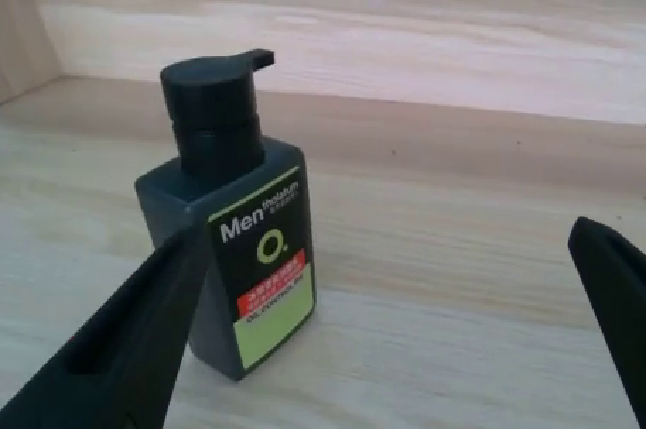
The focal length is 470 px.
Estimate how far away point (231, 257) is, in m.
0.18
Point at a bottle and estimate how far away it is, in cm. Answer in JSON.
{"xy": [231, 185], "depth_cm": 17.2}
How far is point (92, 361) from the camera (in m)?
0.08
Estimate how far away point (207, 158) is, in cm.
16.8
